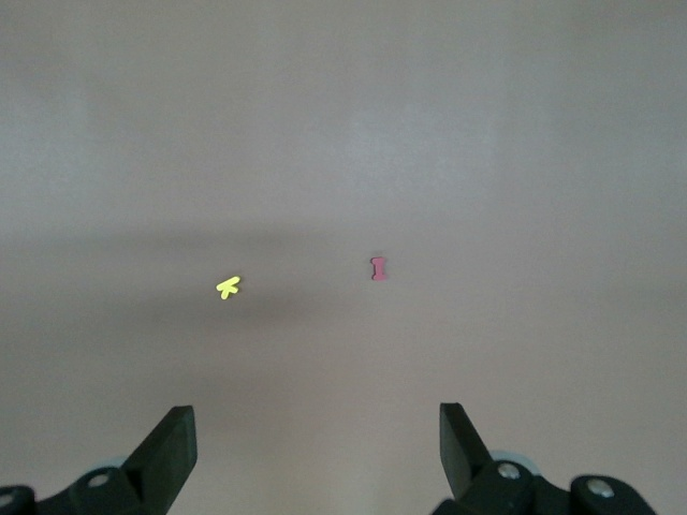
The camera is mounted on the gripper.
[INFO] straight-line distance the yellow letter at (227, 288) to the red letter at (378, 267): 210 mm.
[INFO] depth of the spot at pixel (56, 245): 557 mm.
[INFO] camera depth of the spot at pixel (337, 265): 578 mm.
